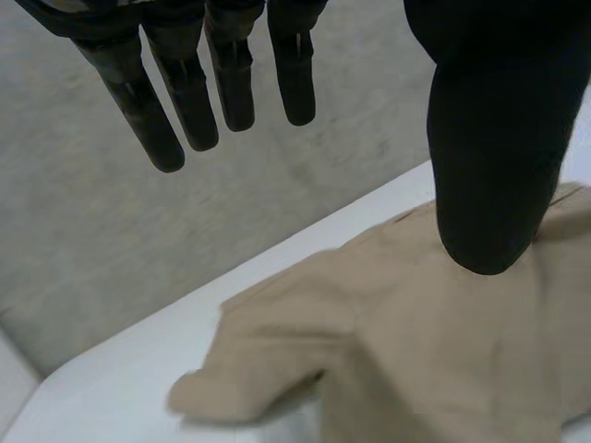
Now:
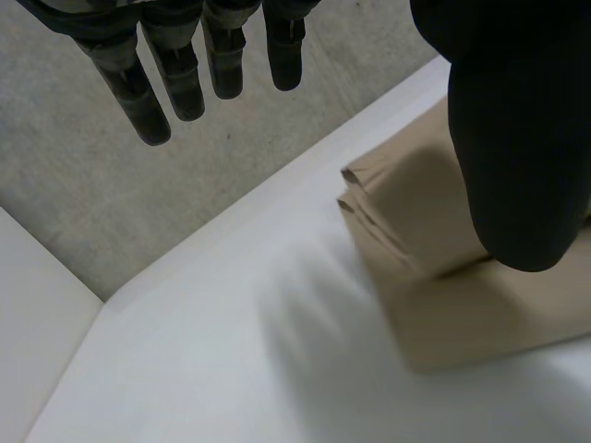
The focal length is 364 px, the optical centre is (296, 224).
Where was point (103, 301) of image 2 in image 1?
[44, 377]
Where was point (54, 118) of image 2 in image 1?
[30, 202]
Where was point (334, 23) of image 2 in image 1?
[298, 149]
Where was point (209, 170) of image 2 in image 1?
[169, 261]
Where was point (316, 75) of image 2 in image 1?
[277, 189]
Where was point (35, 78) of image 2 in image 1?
[19, 167]
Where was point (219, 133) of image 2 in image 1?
[183, 230]
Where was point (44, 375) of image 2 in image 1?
out of view
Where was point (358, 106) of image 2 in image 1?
[312, 218]
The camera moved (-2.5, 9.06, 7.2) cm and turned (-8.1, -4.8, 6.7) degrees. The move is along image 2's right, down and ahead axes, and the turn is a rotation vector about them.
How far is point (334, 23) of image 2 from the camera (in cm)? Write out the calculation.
In image 1: (298, 149)
Lens distortion: small
Corrected for the turn = (298, 149) rotated by (8.1, 4.8, -6.7) degrees = (317, 92)
Parallax in y = 92 - 23 = 69 px
Pixels from centre = 92 - 224 = -132 px
Depth = (focal length * move down - pixels from centre * move ahead) / parallax = (364 * 9.06 - (-132) * 7.2) / 69 = (3297.84 - (-950.4)) / 69 = 4248.24 / 69 = 61.6 cm
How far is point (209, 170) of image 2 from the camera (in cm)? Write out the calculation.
In image 1: (169, 261)
Lens distortion: small
Corrected for the turn = (169, 261) rotated by (8.1, 4.8, -6.7) degrees = (205, 222)
Parallax in y = 222 - 170 = 52 px
Pixels from centre = 222 - 224 = -2 px
Depth = (focal length * move down - pixels from centre * move ahead) / parallax = (364 * 9.06 - (-2) * 7.2) / 52 = (3297.84 - (-14.4)) / 52 = 3312.24 / 52 = 63.7 cm
